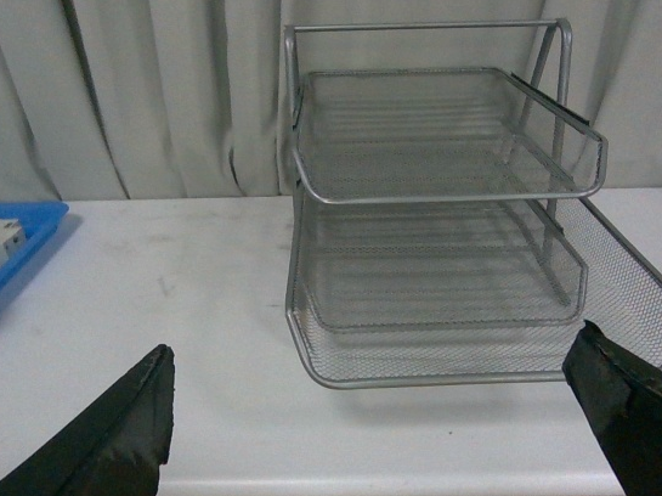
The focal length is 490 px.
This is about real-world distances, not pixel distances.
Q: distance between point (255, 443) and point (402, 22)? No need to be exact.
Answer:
522 millimetres.
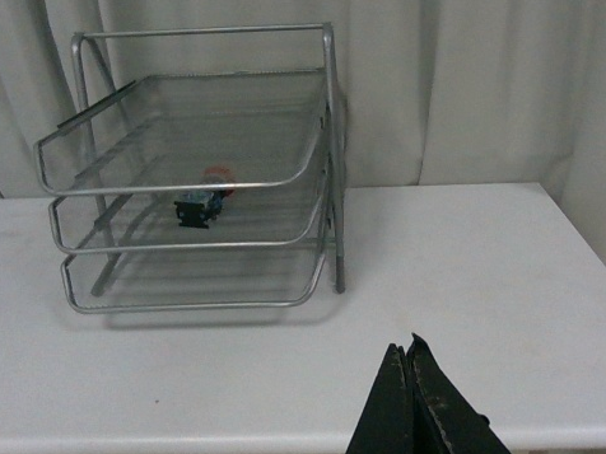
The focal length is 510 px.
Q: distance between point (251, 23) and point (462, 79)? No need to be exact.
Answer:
285 millimetres.
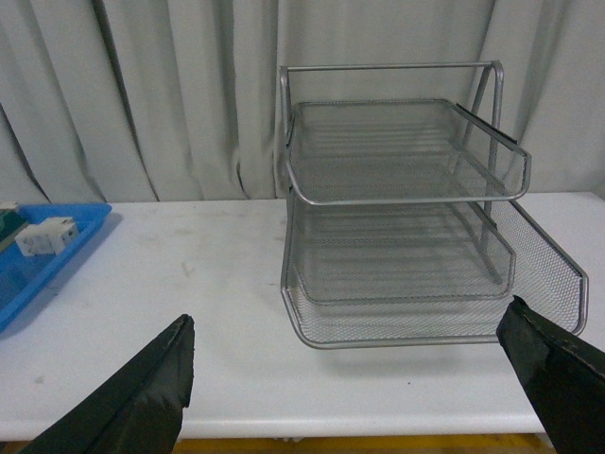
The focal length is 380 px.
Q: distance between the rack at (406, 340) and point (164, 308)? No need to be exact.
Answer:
329 millimetres.
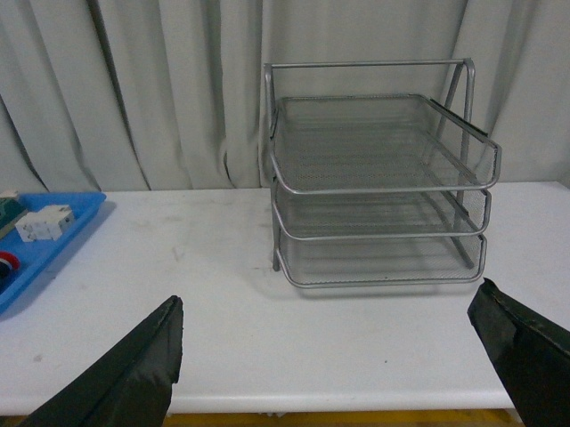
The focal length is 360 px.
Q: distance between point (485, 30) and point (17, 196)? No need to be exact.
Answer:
874 millimetres.
